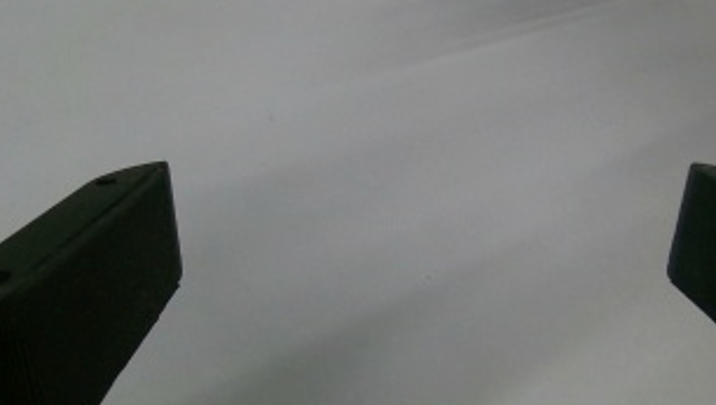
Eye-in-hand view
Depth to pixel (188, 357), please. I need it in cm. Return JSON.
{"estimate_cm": 14.7}

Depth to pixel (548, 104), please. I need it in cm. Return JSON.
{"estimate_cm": 21.3}

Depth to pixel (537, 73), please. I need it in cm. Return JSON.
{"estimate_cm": 22.0}

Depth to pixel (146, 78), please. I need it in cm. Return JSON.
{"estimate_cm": 18.4}

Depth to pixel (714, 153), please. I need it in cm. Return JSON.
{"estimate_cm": 21.8}

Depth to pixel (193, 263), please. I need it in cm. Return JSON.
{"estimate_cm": 15.8}

